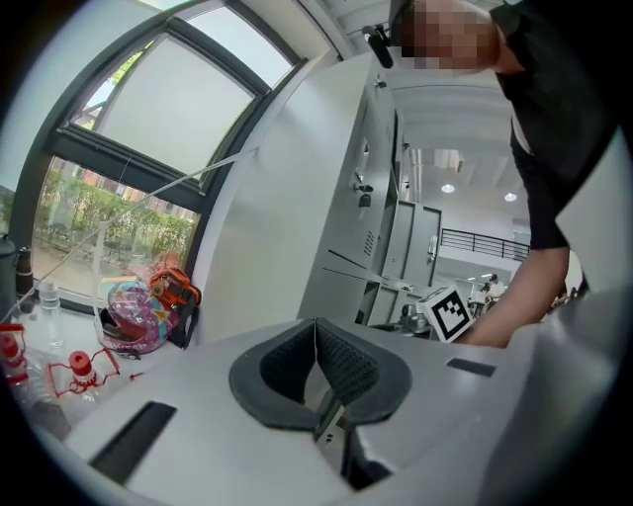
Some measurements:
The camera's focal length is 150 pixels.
depth of the spot at (304, 123) (inches) ... 14.2
the spot at (230, 311) depth (from camera) (inches) ... 12.7
the spot at (338, 252) distance from lens (inches) ... 10.9
the spot at (449, 198)–the spot at (188, 328) distance (inches) ... 303.8
range the spot at (338, 252) to the spot at (269, 257) (inches) ... 5.3
the spot at (188, 328) z-depth (inches) ... 16.9
estimated depth of the spot at (449, 198) (inches) ... 184.7
camera-to-spot at (269, 257) distance (inches) ... 11.1
